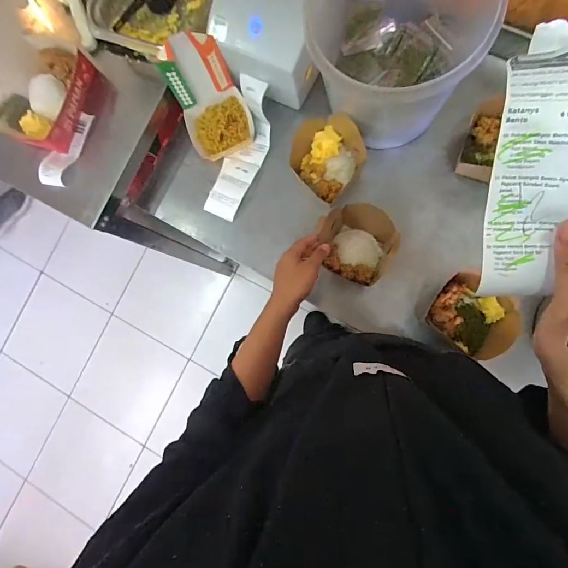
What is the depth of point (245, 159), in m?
0.660
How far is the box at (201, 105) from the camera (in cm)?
66.5
